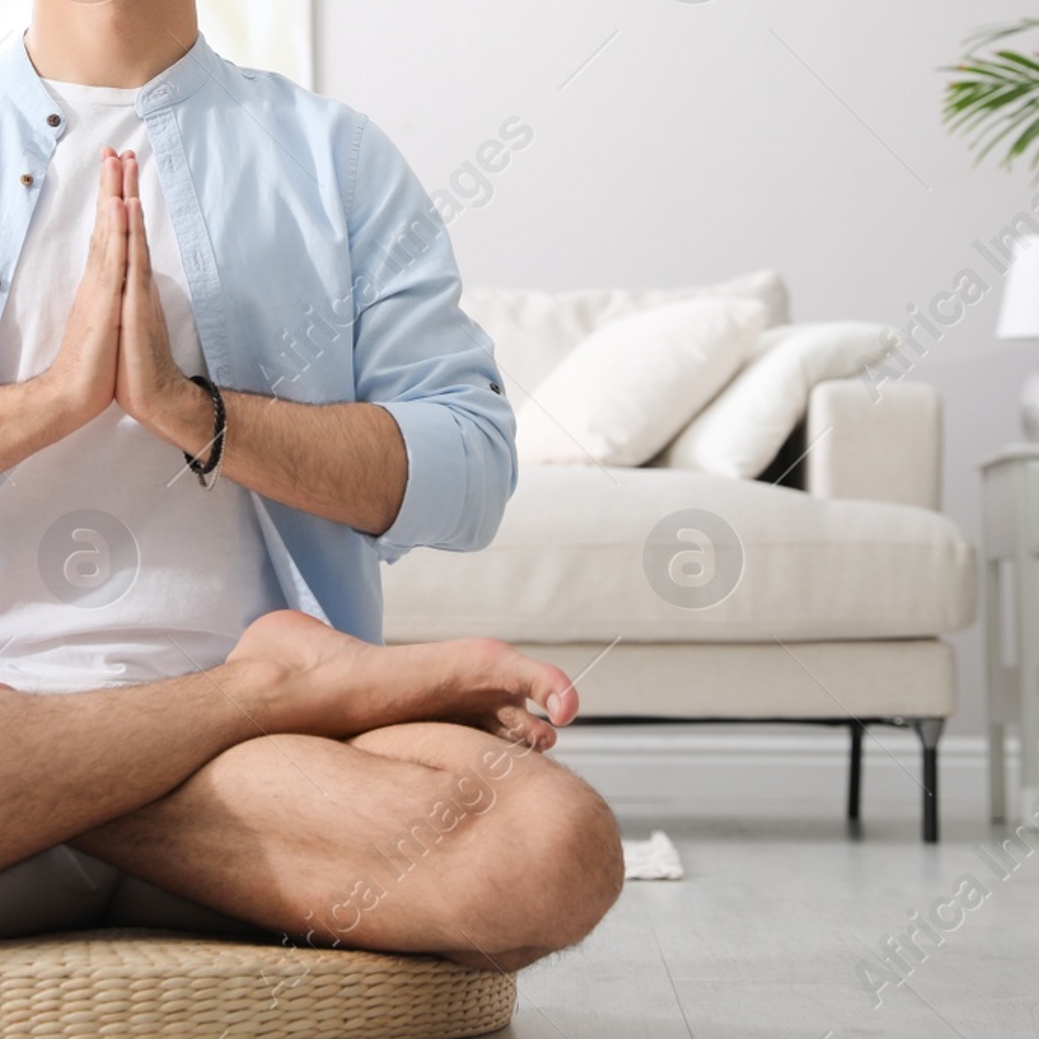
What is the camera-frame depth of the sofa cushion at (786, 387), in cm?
329.7
